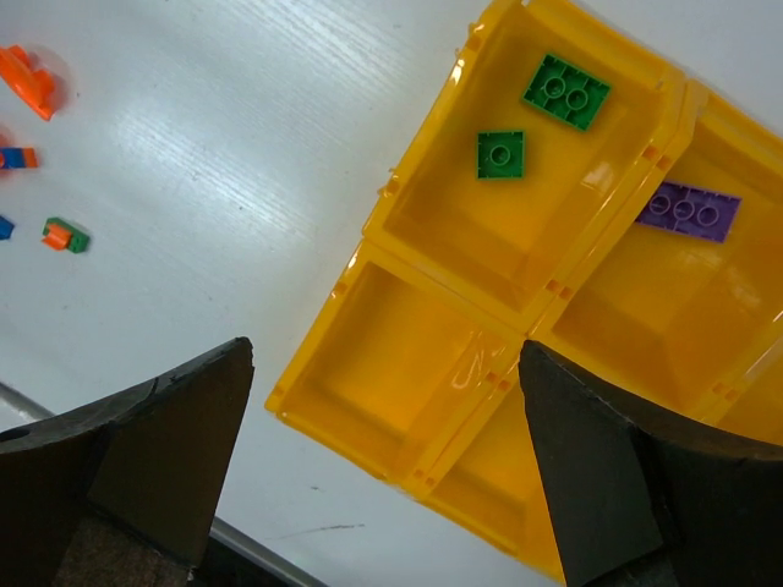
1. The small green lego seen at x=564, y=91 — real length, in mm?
approx. 47mm
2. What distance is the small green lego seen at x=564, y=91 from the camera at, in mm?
approx. 302mm
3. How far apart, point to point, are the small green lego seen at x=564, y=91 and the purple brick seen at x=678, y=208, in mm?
approx. 110mm
